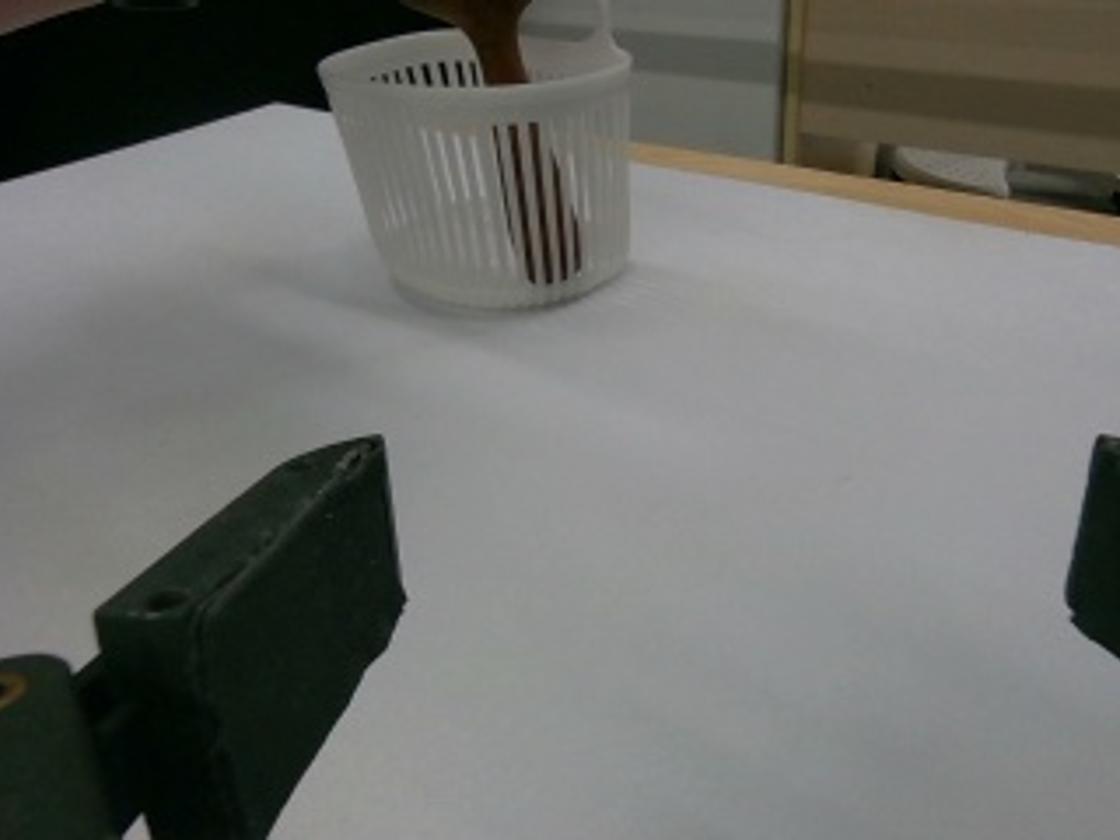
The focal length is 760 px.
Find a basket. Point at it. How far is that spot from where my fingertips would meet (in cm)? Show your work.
Where the fingertips would meet: at (723, 477), depth ≈ 11.2 cm
Basket: at (488, 166), depth ≈ 29.5 cm
Ahead = object depth - fingertip depth = 29.5 - 11.2 = 18.3 cm
Right of the fingertips ≈ -7.6 cm
Down from the fingertips ≈ -10.8 cm
Straight-line distance = sqrt(ahead^2 + right^2 + down^2) = sqrt(18.3^2 + (-7.6)^2 + (-10.8)^2) = 22.6 cm
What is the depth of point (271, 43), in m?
1.000
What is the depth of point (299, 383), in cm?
29.9
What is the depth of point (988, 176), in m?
1.827
